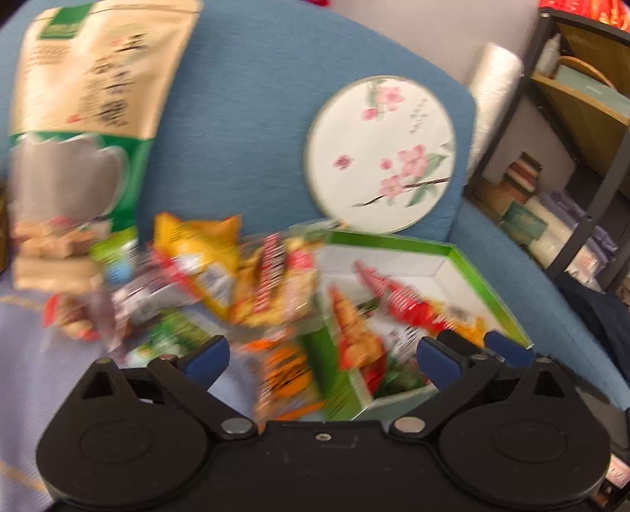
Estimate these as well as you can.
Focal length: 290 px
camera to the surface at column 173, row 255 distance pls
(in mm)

I'd say 238 mm.

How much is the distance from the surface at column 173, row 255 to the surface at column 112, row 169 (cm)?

That's roughly 9.8 cm.

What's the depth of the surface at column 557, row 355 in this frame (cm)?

About 26.7 cm from the camera.

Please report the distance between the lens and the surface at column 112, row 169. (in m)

Estimated at 0.191 m.

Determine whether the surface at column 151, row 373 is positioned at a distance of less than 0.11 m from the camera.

Yep.

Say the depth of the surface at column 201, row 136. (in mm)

Roughly 250 mm from the viewpoint.

